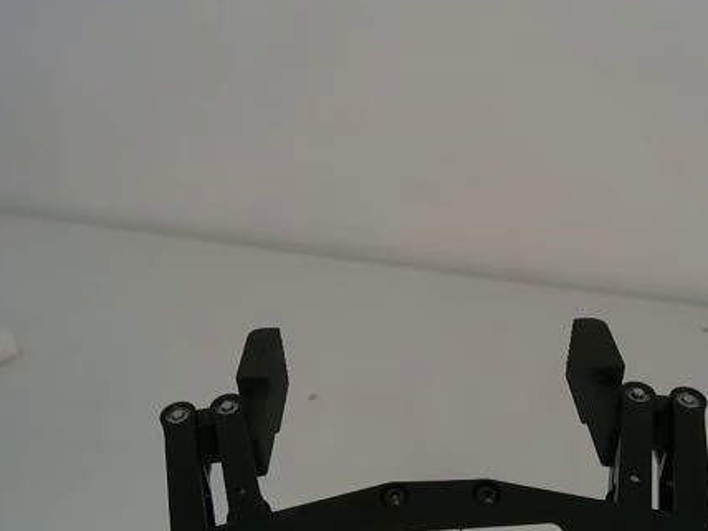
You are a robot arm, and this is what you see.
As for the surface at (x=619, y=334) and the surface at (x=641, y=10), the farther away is the surface at (x=619, y=334).
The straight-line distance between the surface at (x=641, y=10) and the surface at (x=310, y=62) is 220 mm.
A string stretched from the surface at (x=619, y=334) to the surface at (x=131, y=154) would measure 417 mm.
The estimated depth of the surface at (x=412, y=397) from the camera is 426 mm.
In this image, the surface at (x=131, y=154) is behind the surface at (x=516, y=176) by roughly 91 mm.
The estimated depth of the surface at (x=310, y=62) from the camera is 468 mm.
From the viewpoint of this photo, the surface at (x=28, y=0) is 501 mm away.
